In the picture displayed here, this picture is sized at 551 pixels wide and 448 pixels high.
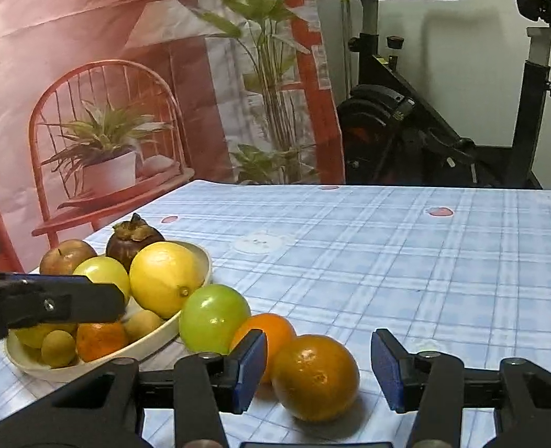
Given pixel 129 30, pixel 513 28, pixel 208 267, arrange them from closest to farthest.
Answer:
pixel 208 267
pixel 129 30
pixel 513 28

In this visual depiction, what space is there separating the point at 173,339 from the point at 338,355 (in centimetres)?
13.8

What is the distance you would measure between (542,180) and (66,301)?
1.303 m

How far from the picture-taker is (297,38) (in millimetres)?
1098

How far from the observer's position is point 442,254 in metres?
0.298

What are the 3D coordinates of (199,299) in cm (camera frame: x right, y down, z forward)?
(-4.6, 4.5, 23.1)

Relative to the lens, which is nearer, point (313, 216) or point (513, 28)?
point (313, 216)

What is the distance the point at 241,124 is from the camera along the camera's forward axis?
3.558 ft

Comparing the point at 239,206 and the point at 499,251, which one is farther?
the point at 239,206

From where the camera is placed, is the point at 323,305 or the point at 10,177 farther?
the point at 10,177

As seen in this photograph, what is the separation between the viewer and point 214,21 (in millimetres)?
964

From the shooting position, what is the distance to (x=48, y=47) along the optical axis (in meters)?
0.757

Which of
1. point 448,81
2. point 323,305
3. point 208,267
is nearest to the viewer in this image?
point 323,305

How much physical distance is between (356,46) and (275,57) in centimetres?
29.5

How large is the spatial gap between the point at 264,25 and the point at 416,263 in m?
0.969

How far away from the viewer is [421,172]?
115.7 centimetres

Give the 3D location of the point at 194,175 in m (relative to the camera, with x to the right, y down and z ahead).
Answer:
(-0.222, -0.133, 1.046)

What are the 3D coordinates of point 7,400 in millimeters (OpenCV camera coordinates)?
(-213, 130, 228)

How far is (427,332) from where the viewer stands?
0.717 feet

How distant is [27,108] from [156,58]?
34.9cm

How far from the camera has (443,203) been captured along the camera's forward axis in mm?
397

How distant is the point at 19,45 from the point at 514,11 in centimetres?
136.6

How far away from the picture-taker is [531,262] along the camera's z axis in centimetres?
25.4
